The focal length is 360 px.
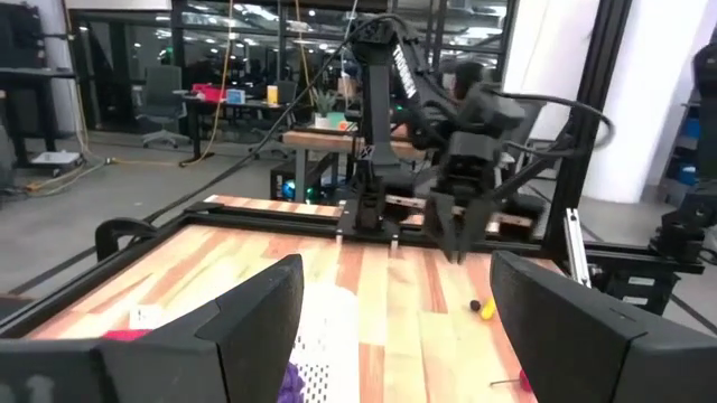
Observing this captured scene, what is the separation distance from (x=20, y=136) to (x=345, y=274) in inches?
170.50

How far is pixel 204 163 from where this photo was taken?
457.7 centimetres

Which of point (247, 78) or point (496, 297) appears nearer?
point (496, 297)

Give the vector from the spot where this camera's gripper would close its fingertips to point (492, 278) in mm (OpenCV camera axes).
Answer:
(28, 2, -4)

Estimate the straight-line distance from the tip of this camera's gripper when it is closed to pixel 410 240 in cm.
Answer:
64.7

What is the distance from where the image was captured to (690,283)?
2868 millimetres

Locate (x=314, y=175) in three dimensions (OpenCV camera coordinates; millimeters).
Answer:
(-350, -220, 2648)

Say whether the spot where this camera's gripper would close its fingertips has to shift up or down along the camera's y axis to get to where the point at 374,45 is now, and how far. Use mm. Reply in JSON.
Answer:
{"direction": "up", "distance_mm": 296}

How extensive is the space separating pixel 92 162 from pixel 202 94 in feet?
4.81

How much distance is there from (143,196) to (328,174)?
172.0 centimetres

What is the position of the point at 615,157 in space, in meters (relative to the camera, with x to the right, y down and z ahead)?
(3.220, -0.612, 4.567)

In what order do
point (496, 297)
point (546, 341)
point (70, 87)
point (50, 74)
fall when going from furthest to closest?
point (70, 87), point (50, 74), point (496, 297), point (546, 341)

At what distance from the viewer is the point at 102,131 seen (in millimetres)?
5076

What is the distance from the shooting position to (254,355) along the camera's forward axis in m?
0.07

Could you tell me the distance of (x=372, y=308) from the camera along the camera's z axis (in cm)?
52.7

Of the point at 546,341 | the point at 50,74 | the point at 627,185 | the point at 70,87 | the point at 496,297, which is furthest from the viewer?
the point at 627,185

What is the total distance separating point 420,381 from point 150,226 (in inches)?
20.64

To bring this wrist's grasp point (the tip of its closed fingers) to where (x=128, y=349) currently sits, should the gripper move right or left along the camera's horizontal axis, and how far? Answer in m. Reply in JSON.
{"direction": "left", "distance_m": 0.035}

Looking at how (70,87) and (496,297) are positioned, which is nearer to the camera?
(496,297)

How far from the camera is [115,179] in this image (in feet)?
12.12

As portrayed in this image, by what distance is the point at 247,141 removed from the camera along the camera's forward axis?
16.335ft

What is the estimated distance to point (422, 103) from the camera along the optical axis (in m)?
0.53

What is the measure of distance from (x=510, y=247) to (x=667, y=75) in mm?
4968

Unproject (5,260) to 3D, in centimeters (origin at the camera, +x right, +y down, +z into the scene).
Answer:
(-211.5, 32.5, 212.7)

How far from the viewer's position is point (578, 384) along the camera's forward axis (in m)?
0.07

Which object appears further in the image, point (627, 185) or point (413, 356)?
point (627, 185)

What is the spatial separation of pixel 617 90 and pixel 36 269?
228.03 inches
